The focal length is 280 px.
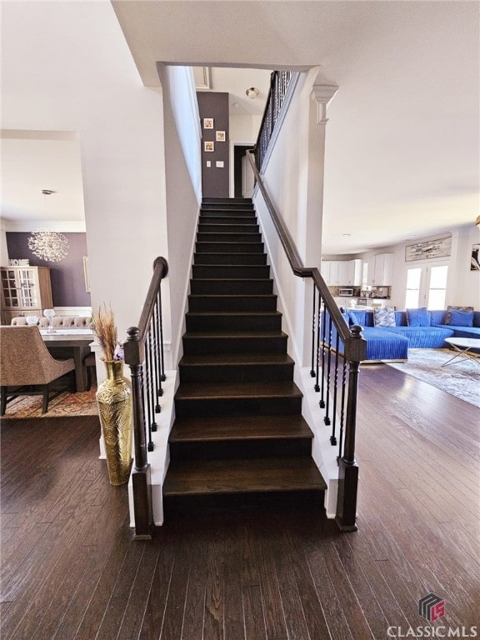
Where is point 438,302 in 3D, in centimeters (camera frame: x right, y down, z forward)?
(542, -47, 764)

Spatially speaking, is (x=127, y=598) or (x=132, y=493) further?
(x=132, y=493)

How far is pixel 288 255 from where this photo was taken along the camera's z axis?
7.29 ft

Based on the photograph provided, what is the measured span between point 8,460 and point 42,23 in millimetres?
3106

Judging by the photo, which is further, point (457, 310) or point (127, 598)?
point (457, 310)

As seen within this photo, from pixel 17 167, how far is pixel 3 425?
321 centimetres

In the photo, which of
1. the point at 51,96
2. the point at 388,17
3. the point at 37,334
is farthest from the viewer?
the point at 37,334

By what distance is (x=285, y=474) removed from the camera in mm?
1734

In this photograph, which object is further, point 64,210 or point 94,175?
point 64,210

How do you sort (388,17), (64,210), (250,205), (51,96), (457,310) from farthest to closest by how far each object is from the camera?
(457,310)
(64,210)
(250,205)
(51,96)
(388,17)

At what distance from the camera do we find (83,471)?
217 centimetres

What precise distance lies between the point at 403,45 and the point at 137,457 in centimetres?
276

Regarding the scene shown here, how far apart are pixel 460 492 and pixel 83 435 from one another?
3115 mm

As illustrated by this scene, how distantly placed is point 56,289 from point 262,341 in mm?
6386

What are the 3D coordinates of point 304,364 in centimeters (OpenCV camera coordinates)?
(49, 34, 214)

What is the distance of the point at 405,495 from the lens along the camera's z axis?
1.87m

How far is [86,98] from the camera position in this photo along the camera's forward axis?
194 centimetres

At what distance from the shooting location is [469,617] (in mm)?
1156

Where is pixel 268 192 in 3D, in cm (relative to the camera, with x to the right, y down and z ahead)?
(39, -173, 380)

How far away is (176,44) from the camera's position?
158 cm

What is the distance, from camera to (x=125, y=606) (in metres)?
1.20

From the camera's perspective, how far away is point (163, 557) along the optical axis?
4.62ft

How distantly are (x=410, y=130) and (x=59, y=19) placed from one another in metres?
2.86
